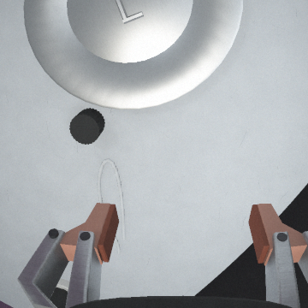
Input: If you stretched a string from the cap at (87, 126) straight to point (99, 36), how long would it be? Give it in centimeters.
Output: 11.1
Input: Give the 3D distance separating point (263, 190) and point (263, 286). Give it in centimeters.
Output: 35.1
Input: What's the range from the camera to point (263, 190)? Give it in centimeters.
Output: 36.1
